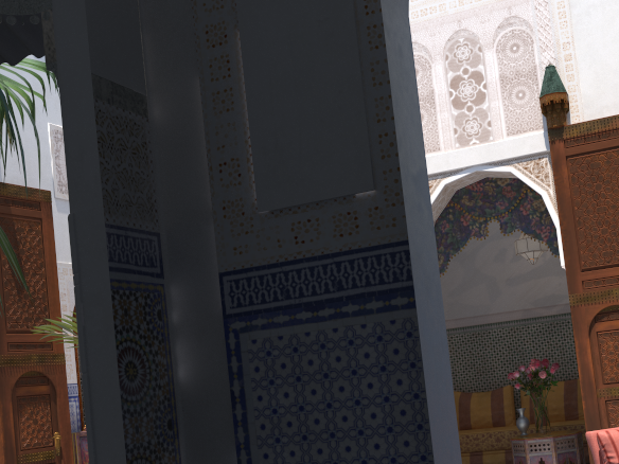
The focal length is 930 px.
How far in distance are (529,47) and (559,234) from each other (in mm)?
1322

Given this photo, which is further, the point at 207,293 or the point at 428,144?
the point at 428,144

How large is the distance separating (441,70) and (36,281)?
3161 mm

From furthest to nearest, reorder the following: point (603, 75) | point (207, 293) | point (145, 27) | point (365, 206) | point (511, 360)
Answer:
1. point (511, 360)
2. point (603, 75)
3. point (145, 27)
4. point (207, 293)
5. point (365, 206)

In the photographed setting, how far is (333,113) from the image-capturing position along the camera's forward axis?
1.84m

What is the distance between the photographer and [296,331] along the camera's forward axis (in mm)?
1833

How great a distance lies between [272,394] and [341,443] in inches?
6.9

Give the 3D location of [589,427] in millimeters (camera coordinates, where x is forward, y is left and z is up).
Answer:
(5893, -1839, -1280)

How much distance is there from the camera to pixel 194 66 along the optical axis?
6.64 feet

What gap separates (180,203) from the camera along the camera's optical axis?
6.58ft

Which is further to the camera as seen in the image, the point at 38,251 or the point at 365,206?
the point at 38,251

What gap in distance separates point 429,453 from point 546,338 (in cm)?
705

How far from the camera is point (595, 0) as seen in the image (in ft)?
20.6

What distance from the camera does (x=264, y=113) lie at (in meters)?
1.91

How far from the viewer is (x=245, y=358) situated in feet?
6.16

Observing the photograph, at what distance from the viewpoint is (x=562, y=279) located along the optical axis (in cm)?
843

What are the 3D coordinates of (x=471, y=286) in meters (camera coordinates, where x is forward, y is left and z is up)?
(8.81, -1.55, -0.52)

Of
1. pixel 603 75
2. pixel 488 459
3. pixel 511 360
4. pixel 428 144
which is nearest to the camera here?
pixel 603 75

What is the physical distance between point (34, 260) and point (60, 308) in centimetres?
46

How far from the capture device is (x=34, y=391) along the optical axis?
6.18m

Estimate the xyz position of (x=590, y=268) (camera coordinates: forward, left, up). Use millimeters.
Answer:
(6020, -1860, -238)

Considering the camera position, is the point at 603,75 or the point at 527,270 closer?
the point at 603,75

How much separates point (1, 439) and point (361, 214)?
4738 mm
